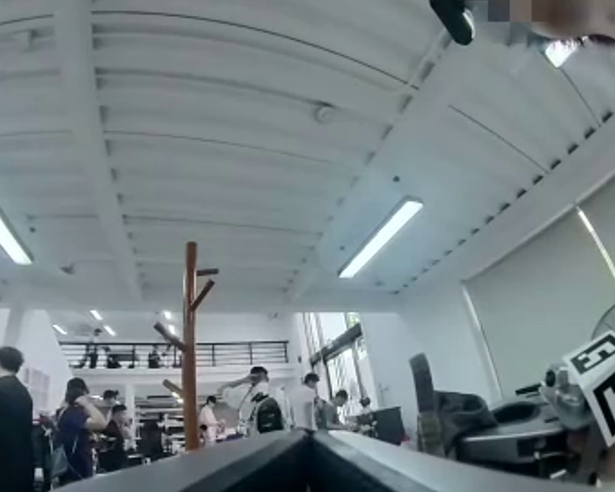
> Please tell me the depth of the point at (345,293) as seen from the camera. I need it in m.
Around 4.06 m
> Estimate the distance from the camera to the coat stand at (185,345). I need it in m.
Around 0.58 m
> Say the depth of the point at (374,178). I need it in m.
Around 2.27 m
> I'd like the distance from the camera to the point at (536,414). I need it in m.
Around 0.20 m
> How far into the scene is the point at (109,142), counting from the camera? I need it in m.
Around 1.57 m
> quick check: the point at (396,411) or the point at (153,247) closer to cam?
The point at (153,247)
> Could you estimate how far the point at (441,347) is from the camera? I need it in m.
Around 3.55 m
> What's the length of the vector from the coat stand at (185,345) to the point at (374,178)? I need it in m.
Around 2.05 m
